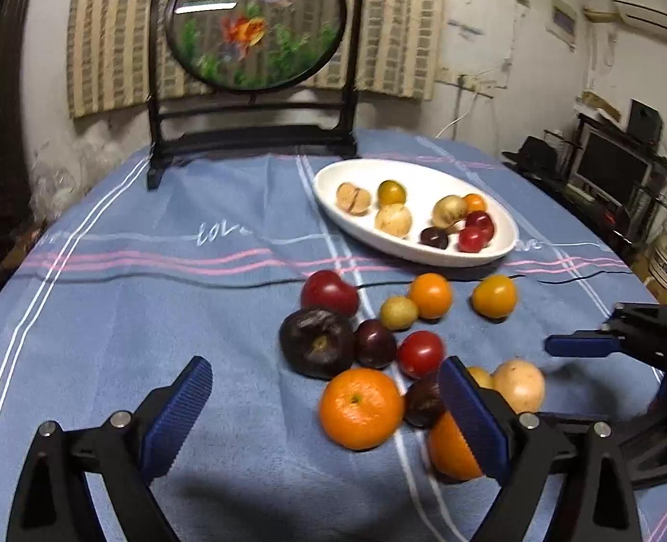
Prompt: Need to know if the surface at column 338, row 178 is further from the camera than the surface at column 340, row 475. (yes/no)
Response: Yes.

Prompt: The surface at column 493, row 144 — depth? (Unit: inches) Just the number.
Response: 48

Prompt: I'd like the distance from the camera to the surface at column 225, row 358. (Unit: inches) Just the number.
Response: 7

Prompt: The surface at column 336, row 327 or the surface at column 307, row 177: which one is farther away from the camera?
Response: surface at column 307, row 177

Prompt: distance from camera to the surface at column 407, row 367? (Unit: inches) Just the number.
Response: 7

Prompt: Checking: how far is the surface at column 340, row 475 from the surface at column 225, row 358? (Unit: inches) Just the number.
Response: 4

